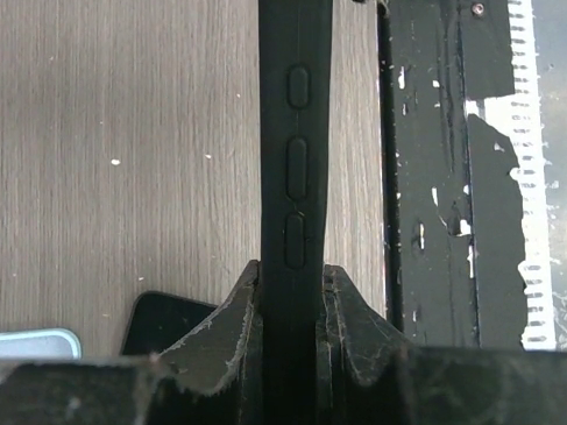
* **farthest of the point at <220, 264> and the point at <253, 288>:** point at <220, 264>
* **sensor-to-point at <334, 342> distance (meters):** 0.09
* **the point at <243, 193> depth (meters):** 0.36
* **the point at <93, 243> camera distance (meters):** 0.34
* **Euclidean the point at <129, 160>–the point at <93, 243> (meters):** 0.06
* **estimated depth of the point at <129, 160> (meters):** 0.35
